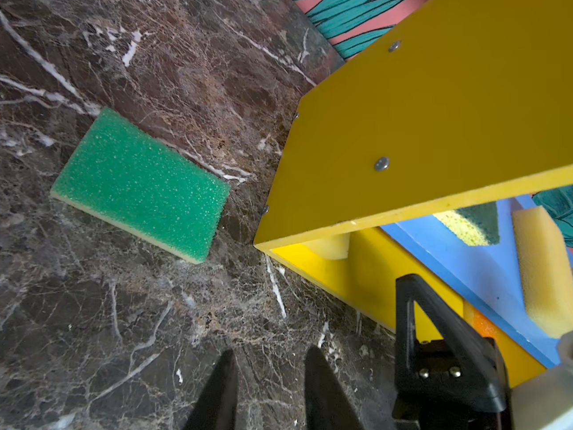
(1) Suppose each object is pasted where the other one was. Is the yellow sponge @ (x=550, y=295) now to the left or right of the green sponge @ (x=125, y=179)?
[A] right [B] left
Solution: [B]
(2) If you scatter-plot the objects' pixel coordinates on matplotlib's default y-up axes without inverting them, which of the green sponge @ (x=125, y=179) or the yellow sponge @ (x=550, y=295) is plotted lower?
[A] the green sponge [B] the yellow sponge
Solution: [A]
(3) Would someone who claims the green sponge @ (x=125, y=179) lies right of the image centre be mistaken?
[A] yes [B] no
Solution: [A]
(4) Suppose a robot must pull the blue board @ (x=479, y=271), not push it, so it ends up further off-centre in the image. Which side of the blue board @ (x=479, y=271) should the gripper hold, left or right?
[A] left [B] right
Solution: [B]
